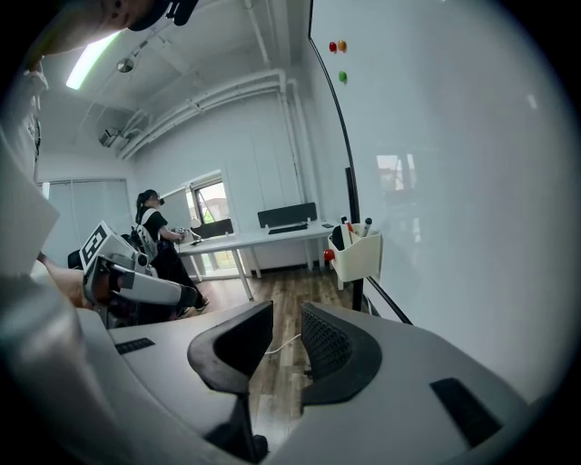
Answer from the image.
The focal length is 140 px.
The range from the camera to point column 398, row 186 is 19 cm.
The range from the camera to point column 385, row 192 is 23 cm.
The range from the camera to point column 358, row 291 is 46 cm.
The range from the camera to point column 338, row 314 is 8 cm.
